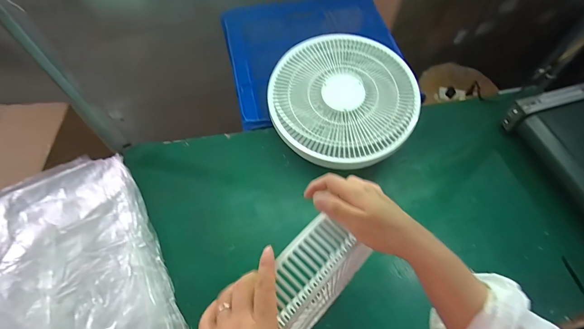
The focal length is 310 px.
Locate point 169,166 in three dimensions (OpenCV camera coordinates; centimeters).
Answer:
(-31.3, 0.6, 79.3)

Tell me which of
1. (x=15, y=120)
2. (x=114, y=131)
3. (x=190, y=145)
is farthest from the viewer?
(x=15, y=120)

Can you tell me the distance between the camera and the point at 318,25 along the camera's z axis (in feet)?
3.523

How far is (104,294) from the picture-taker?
2.043 feet

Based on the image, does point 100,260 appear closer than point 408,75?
Yes

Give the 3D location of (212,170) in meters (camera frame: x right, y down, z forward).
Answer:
(-0.204, 0.015, 0.794)

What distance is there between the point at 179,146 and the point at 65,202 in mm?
283

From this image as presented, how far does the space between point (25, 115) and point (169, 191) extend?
1085mm

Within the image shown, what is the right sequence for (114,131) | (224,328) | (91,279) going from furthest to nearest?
(114,131), (91,279), (224,328)

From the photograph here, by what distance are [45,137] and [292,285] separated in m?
1.445

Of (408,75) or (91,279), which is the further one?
(408,75)

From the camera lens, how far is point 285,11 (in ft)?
3.645

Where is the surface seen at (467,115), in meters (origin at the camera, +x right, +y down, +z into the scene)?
(0.463, -0.128, 0.816)

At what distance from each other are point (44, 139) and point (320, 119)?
1392 millimetres

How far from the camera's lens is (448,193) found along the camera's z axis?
2.496 feet

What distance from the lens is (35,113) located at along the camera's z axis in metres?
1.376

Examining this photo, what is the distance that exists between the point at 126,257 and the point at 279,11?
3.027 feet

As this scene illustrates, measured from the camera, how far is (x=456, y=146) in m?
0.815

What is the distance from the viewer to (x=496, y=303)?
1.025ft

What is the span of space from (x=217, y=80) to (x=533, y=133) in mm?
1440

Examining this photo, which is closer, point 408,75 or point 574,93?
point 408,75

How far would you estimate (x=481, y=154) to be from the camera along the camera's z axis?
812mm

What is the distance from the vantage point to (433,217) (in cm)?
74.3
